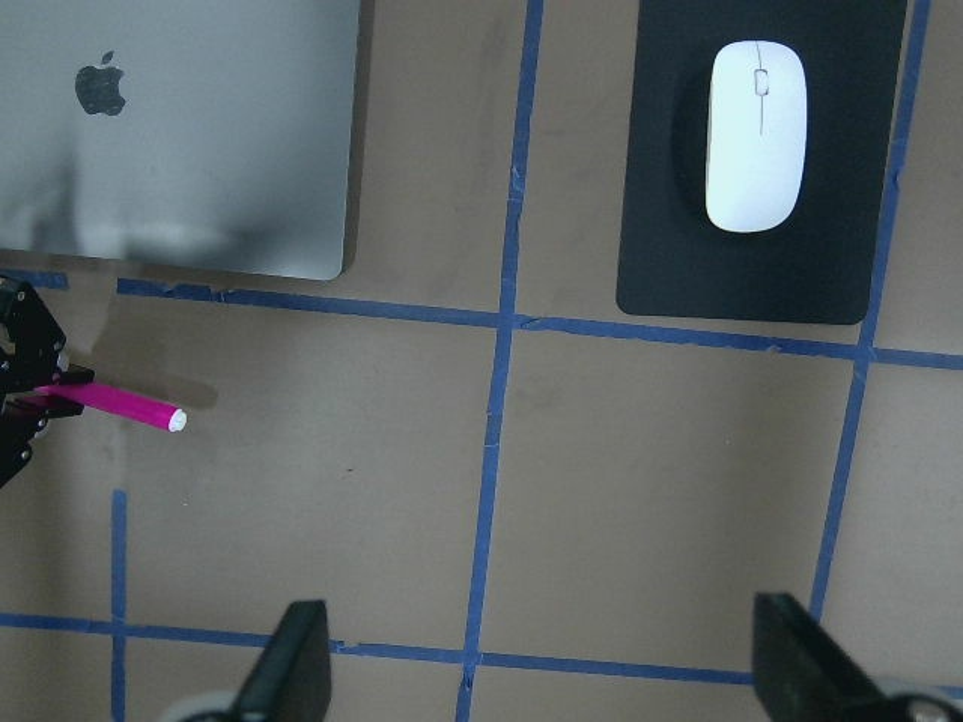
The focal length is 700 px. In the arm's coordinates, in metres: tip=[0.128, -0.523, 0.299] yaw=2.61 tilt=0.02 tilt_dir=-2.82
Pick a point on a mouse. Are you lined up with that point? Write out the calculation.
Mouse: pixel (757, 91)
Where the gripper would land: (498, 403)
Error right in the picture ≈ 0.156 m
Error up in the picture ≈ 0.190 m
Picture right, in the arm's axes = (cos(yaw), sin(yaw)) = (cos(2.61), sin(2.61)) = (-0.862, 0.507)
Picture up, in the arm's axes = (-sin(yaw), cos(yaw)) = (-0.507, -0.862)
Move = error right × picture right + error up × picture up = 0.156 × (-0.862, 0.507) + 0.190 × (-0.507, -0.862) = (-0.231, -0.085) m
New position = tip + move = (0.128, -0.523) + (-0.231, -0.085) = (-0.103, -0.608) m
Length of the move = √((-0.231)² + (-0.085)²) = 0.246 m
Lined up (within 0.02 m)? 0.246 ≥ 0.02, so no
